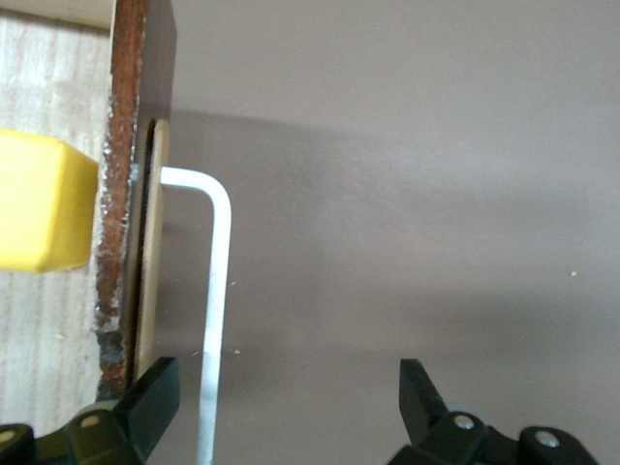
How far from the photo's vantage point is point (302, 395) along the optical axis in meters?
0.311

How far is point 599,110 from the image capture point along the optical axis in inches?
14.18

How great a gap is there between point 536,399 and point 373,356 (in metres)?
0.165

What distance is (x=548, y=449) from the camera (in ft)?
0.301

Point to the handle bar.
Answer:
[214,320]

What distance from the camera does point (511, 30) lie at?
13.59 inches

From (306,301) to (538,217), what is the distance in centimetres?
23.0

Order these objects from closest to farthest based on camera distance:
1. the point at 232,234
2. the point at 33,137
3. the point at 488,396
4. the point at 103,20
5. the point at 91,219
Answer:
the point at 33,137, the point at 91,219, the point at 103,20, the point at 232,234, the point at 488,396

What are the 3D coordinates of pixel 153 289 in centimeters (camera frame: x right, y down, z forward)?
(-6.1, 2.0, 14.4)

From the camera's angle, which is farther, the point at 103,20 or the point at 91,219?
the point at 103,20

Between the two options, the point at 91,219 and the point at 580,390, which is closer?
the point at 91,219

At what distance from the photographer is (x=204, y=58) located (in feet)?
0.982

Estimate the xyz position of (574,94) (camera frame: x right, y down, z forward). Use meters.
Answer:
(0.250, -0.136, 0.356)

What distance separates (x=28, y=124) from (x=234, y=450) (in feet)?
0.882

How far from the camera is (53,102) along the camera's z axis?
0.582 ft

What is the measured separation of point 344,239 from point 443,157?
0.116m

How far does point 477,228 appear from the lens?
0.338 m

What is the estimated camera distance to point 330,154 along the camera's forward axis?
31.6 centimetres
